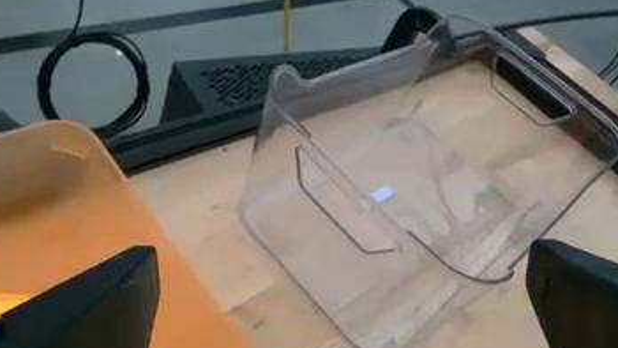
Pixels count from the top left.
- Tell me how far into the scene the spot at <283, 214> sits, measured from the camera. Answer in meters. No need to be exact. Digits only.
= 0.36
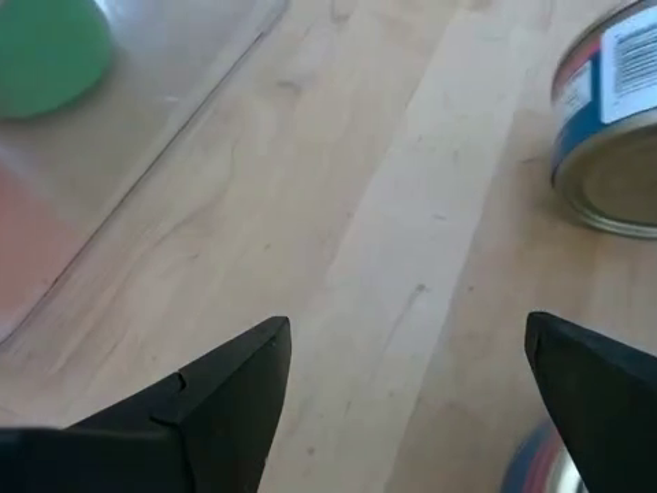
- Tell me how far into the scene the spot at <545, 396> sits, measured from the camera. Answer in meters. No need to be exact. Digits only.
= 0.09
